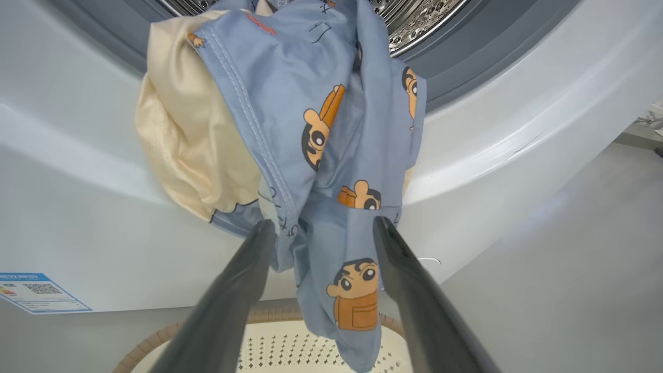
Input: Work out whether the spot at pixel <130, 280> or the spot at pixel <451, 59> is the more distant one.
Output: The spot at pixel <130, 280>.
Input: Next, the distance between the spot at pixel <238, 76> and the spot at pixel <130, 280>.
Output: 254 millimeters.
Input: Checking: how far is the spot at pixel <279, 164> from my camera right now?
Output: 112 millimeters.
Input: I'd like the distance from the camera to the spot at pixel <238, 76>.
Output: 109 millimeters.
